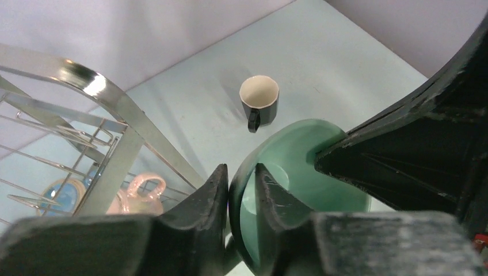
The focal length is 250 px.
Operator: If the robot shifts sideways to the camera's left, does it go toward or away from the pink mug?
Robot: toward
Operator: Counting pixel columns from the left edge, does the pink mug come before the middle column?
Robot: yes
Operator: Which would a lidar pulse from the camera bounce back from later: the pink mug or the green cup near (287, 152)?
Robot: the pink mug
Operator: Would the pink mug need a longer hook than the green cup near (287, 152) to pull it in to the camera?
Robot: yes
